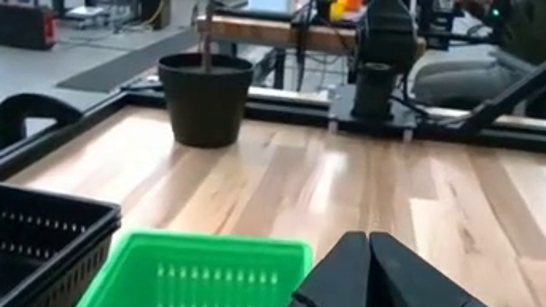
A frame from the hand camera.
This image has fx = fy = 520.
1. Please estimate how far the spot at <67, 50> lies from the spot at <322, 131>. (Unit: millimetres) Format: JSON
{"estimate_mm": 4502}
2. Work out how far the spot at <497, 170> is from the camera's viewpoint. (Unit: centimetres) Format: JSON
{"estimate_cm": 66.5}
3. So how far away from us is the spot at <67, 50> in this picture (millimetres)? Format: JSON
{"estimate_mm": 4773}
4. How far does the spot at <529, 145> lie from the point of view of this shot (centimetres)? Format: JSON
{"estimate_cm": 74.4}
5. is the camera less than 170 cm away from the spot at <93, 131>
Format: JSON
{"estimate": true}
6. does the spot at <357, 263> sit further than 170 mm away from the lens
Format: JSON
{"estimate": false}
